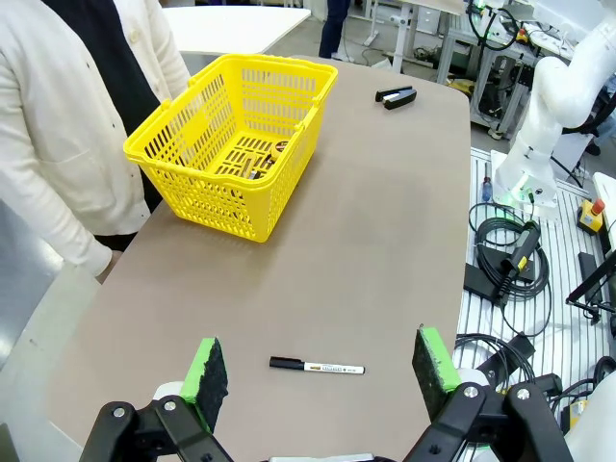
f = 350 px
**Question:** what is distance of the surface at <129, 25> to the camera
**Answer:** 48.7 centimetres

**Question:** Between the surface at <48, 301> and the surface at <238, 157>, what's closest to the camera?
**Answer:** the surface at <238, 157>

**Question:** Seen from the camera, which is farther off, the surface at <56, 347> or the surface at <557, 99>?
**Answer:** the surface at <56, 347>

